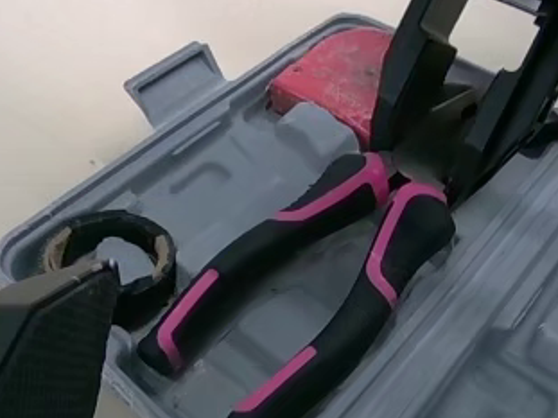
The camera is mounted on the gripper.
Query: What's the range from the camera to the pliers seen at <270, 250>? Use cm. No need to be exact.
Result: 22 cm
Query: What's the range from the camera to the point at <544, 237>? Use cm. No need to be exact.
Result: 23 cm
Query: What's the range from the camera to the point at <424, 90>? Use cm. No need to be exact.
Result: 26 cm
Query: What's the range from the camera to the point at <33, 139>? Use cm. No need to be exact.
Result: 28 cm
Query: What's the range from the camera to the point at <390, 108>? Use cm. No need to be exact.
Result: 25 cm
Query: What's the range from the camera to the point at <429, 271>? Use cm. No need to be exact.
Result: 23 cm
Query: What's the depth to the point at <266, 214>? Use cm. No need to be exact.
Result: 24 cm
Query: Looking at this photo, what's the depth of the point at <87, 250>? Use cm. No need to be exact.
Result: 23 cm
